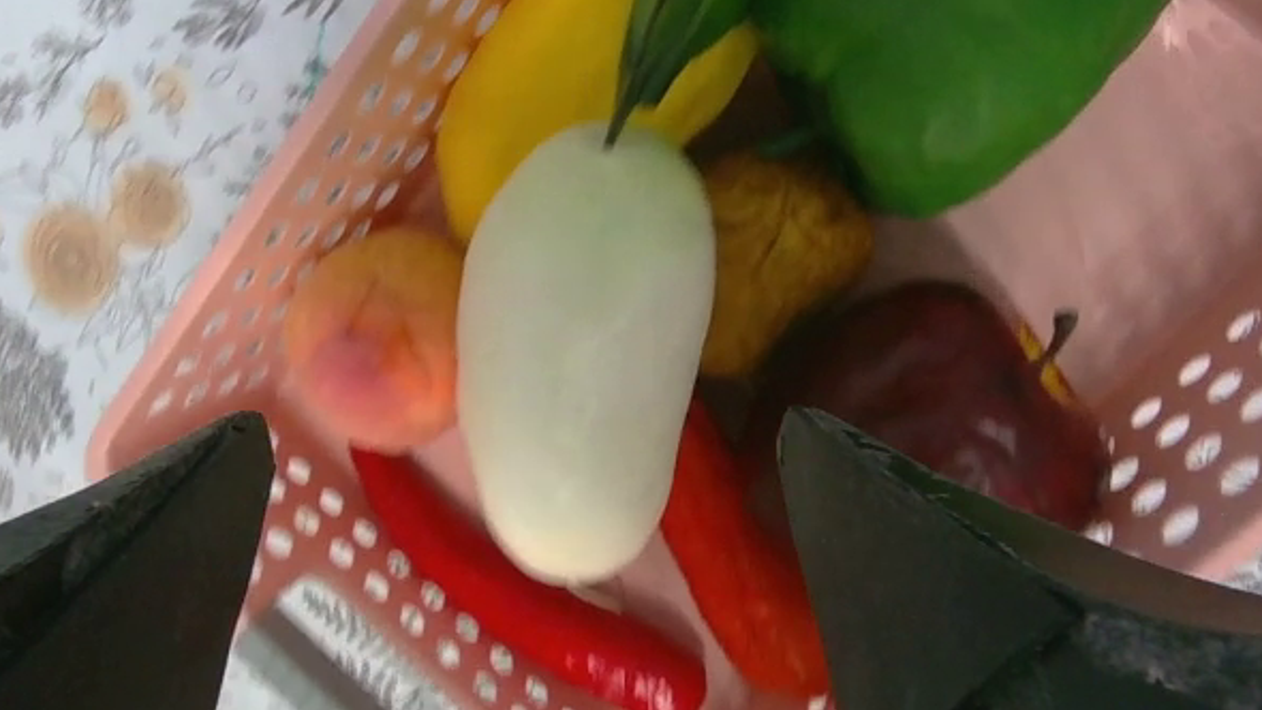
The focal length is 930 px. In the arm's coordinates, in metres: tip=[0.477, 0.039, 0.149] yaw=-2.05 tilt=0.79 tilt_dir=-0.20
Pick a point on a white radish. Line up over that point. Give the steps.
White radish: pixel (585, 302)
Spot straight below the gripper: (593, 373)
Offset right in the image: about -0.001 m
Offset up in the image: about 0.015 m
Image right, in the arm's axes = (cos(yaw), sin(yaw)) = (cos(-2.05), sin(-2.05)) = (-0.461, -0.887)
Image up, in the arm's axes = (-sin(yaw), cos(yaw)) = (0.887, -0.461)
Move = offset right * image right + offset up * image up = -0.001 * (-0.461, -0.887) + 0.015 * (0.887, -0.461) = (0.014, -0.006) m
New position = tip + move = (0.477, 0.039) + (0.014, -0.006) = (0.491, 0.033) m
Length of the move = sqrt(0.014^2 + (-0.006)^2) = 0.015 m
Lined up to begin with (within 0.02 m)? 0.015 < 0.02, so yes
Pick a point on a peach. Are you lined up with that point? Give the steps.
Peach: pixel (371, 306)
Spot straight below the gripper: (593, 373)
Offset right in the image: about -0.065 m
Offset up in the image: about 0.010 m
Image right, in the arm's axes = (cos(yaw), sin(yaw)) = (cos(-2.05), sin(-2.05)) = (-0.461, -0.887)
Image up, in the arm's axes = (-sin(yaw), cos(yaw)) = (0.887, -0.461)
Move = offset right * image right + offset up * image up = -0.065 * (-0.461, -0.887) + 0.010 * (0.887, -0.461) = (0.039, 0.053) m
New position = tip + move = (0.477, 0.039) + (0.039, 0.053) = (0.516, 0.092) m
Length of the move = sqrt(0.039^2 + 0.053^2) = 0.066 m
Lined up (within 0.02 m)? 0.066 >= 0.02, so no
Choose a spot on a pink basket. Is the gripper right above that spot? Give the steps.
Pink basket: pixel (1209, 217)
Spot straight below the gripper: (593, 373)
Offset right in the image: about 0.145 m
Offset up in the image: about 0.031 m
Image right, in the arm's axes = (cos(yaw), sin(yaw)) = (cos(-2.05), sin(-2.05)) = (-0.461, -0.887)
Image up, in the arm's axes = (-sin(yaw), cos(yaw)) = (0.887, -0.461)
Move = offset right * image right + offset up * image up = 0.145 * (-0.461, -0.887) + 0.031 * (0.887, -0.461) = (-0.039, -0.143) m
New position = tip + move = (0.477, 0.039) + (-0.039, -0.143) = (0.438, -0.104) m
Length of the move = sqrt((-0.039)^2 + (-0.143)^2) = 0.148 m
Lined up (within 0.02 m)? 0.148 >= 0.02, so no
